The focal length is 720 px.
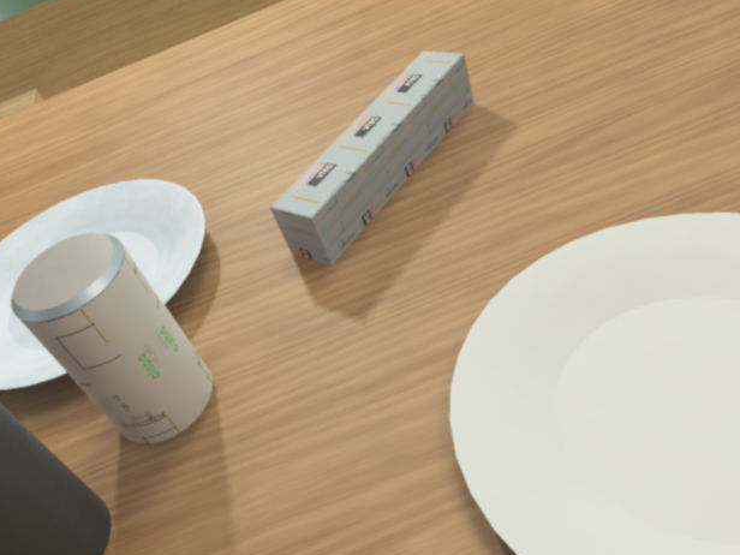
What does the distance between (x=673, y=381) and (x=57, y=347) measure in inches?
12.43

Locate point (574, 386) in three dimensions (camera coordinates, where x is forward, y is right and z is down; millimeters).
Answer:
(378, 107, 57)

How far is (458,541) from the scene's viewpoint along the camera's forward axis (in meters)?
0.34

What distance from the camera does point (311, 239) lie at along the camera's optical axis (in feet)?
1.62

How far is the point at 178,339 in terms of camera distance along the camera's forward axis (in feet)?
1.36

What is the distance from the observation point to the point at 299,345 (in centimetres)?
45.9

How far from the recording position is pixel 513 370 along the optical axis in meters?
0.39

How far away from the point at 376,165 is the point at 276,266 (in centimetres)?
10.3

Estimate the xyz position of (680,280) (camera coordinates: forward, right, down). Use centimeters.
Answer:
(40.4, 17.1, 0.2)

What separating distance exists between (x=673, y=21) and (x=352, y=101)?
10.86 inches

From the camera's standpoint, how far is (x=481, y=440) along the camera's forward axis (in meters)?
0.35

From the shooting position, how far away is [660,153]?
0.49 meters

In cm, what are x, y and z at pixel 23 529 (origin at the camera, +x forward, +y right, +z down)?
(33.9, -16.9, 12.3)

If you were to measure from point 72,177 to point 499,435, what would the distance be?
21.32 inches

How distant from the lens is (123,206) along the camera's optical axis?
0.62 metres

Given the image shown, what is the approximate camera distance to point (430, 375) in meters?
0.41
